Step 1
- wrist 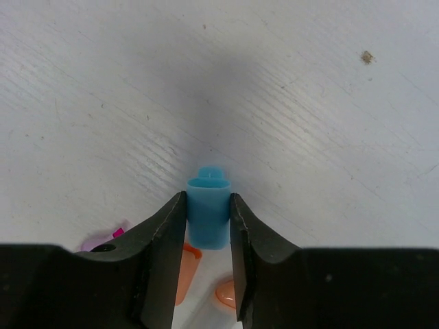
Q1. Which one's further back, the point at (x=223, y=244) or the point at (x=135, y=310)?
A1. point at (x=223, y=244)

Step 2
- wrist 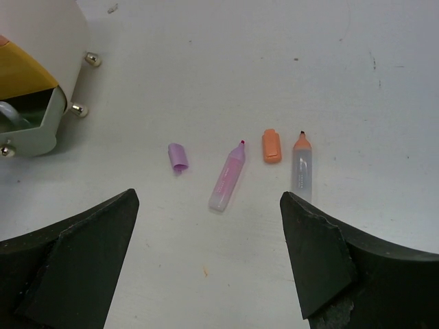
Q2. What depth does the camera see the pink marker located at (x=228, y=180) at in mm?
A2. 360

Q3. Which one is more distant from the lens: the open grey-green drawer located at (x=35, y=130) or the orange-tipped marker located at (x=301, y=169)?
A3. open grey-green drawer

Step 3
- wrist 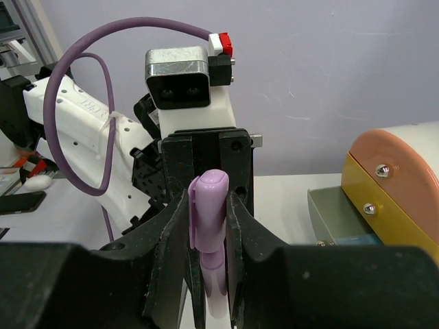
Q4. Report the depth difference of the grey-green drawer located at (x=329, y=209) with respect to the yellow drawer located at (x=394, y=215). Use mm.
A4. 155

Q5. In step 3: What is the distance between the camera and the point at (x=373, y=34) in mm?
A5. 553

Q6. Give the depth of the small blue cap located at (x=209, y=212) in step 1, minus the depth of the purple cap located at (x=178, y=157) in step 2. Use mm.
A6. -246

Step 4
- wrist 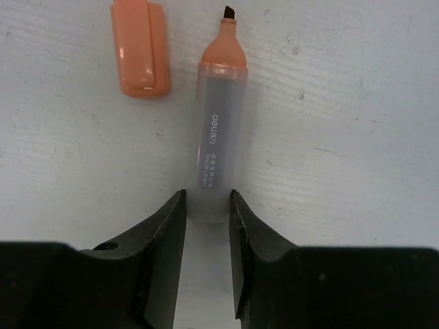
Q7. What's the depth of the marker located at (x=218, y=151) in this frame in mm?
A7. 129

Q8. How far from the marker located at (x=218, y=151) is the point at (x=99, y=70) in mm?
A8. 73

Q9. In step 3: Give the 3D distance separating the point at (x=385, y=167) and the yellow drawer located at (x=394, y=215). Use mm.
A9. 69

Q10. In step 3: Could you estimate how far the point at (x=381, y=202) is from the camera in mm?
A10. 398

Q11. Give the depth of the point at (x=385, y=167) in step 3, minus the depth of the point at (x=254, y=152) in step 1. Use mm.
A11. 219

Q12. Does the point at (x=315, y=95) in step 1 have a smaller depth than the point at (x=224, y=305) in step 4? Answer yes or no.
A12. Yes

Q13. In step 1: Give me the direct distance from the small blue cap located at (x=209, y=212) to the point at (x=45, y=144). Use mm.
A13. 101

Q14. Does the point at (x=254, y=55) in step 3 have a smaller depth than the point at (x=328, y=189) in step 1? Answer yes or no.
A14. No

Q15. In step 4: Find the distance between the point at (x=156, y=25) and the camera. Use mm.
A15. 118

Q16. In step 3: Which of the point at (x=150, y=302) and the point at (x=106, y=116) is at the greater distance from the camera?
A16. point at (x=106, y=116)

